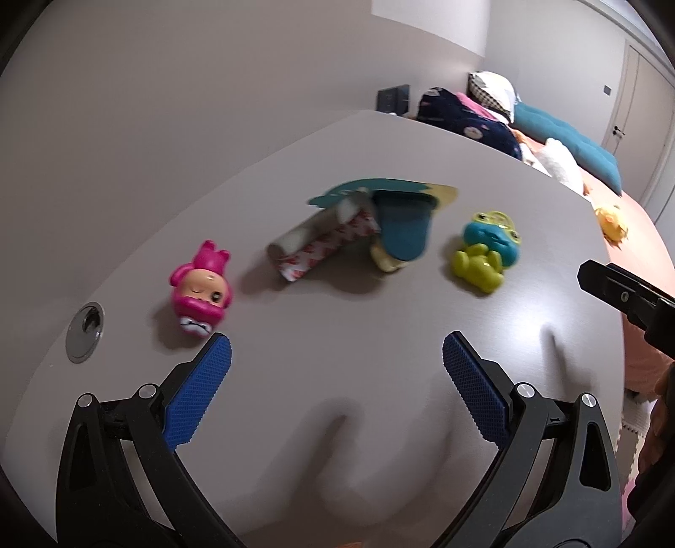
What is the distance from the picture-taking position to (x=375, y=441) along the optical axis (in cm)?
11.9

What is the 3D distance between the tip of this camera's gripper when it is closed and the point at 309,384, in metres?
0.039

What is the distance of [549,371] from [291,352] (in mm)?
188

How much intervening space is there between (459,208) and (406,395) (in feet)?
0.649

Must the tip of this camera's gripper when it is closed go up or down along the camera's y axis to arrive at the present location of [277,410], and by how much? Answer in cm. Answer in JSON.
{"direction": "down", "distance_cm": 4.6}

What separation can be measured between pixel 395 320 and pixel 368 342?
0.025m

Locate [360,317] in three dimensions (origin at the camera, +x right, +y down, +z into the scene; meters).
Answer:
(0.014, 0.032, 0.171)

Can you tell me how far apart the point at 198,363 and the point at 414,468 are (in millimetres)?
122

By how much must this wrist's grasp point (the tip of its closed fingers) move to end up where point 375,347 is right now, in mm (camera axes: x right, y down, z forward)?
(23, 14, 26)

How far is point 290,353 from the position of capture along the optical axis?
15.3 centimetres

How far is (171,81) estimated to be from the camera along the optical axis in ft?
0.506

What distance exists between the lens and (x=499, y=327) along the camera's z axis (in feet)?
0.532

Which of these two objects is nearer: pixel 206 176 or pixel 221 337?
pixel 221 337

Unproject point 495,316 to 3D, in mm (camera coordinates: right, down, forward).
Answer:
(117, 36, 168)

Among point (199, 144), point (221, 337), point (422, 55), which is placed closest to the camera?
point (221, 337)

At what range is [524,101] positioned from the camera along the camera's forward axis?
174.0cm

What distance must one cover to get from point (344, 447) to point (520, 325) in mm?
154

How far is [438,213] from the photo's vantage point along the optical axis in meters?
0.243

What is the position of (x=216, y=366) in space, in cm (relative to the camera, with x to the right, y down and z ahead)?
(-5.1, 4.0, 9.4)

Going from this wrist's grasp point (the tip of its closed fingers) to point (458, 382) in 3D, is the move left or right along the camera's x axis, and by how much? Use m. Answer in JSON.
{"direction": "right", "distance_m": 0.049}

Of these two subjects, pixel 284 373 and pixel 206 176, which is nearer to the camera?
pixel 284 373

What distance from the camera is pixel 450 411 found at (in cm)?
12.8

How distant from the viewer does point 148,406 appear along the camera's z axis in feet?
0.180

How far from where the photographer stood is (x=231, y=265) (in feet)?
0.650

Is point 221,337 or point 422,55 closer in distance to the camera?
point 221,337

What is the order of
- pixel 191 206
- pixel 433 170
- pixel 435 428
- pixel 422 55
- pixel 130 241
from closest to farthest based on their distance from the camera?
pixel 435 428 < pixel 130 241 < pixel 191 206 < pixel 433 170 < pixel 422 55

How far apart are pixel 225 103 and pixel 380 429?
322 mm
